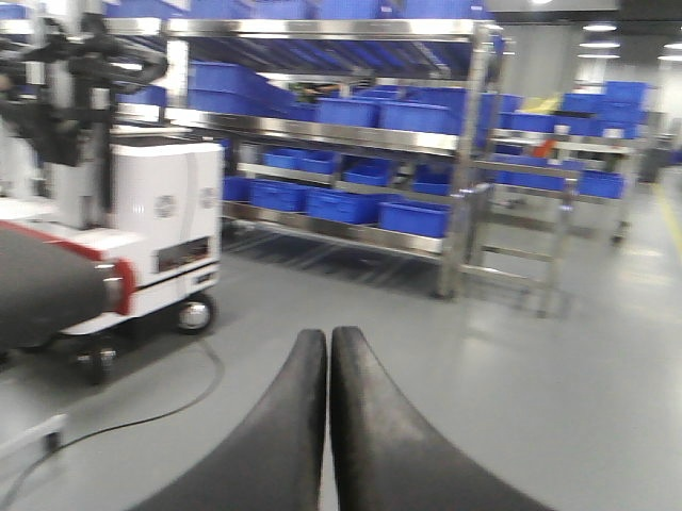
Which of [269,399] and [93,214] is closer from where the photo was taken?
[269,399]

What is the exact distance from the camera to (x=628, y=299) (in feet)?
10.446

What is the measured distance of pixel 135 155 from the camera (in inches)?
72.78

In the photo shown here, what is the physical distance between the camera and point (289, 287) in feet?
9.820

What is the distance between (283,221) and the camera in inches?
129.44

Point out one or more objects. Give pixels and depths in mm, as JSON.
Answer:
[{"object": "shelf", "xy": [469, 160], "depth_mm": 2760}]

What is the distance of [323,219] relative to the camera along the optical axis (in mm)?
3153

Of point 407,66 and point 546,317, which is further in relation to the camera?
point 407,66

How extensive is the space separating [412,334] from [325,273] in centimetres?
106.9

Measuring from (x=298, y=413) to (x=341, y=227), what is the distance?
9.891 ft

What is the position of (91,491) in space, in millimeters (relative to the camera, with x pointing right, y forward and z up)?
(-570, 1260, -614)

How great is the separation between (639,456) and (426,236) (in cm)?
142.4

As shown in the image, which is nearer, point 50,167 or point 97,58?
point 97,58

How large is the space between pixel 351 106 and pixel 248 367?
160.2 cm

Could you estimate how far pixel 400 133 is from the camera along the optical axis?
282.2 cm

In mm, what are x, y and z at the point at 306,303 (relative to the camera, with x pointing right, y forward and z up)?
(-130, 2788, -376)

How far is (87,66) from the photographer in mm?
1499

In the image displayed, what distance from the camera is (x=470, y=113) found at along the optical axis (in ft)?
8.915
